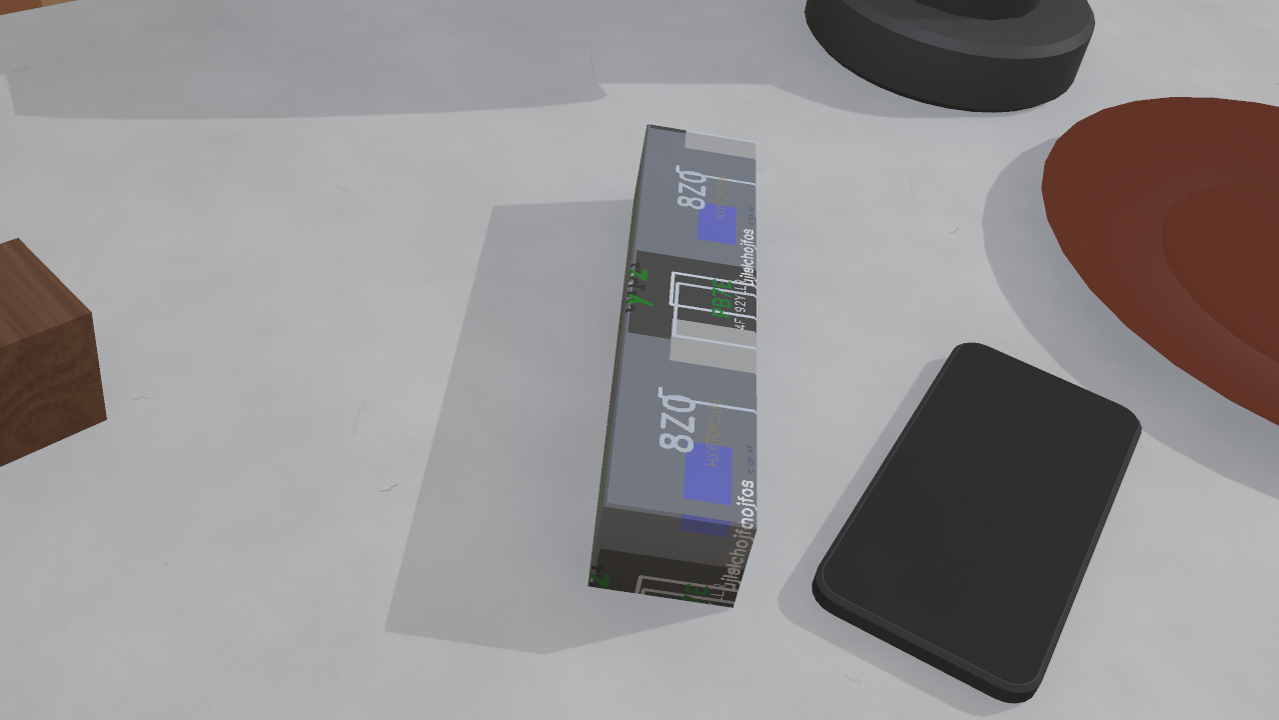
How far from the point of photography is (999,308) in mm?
534

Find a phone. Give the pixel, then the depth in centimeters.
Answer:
(982,521), 43.2 centimeters

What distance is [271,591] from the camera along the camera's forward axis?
38.1 centimetres

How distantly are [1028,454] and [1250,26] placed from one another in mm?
441

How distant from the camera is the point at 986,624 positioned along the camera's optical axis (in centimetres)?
40.0

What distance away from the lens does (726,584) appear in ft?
1.293

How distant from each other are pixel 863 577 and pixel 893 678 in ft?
0.103

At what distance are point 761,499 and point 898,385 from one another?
0.083 m

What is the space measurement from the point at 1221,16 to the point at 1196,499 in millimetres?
420

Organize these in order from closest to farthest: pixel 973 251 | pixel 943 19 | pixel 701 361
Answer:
pixel 701 361, pixel 973 251, pixel 943 19

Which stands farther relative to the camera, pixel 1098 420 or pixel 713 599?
pixel 1098 420

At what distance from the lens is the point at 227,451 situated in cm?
41.8

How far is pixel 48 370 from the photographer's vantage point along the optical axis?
1.290 ft

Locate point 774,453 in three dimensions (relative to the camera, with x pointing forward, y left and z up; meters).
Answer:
(0.454, -0.045, -0.031)

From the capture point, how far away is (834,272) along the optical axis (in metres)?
0.536

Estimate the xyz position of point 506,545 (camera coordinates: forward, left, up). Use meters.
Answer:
(0.407, 0.040, -0.055)

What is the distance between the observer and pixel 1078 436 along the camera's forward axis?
0.471m

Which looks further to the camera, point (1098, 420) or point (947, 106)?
point (947, 106)
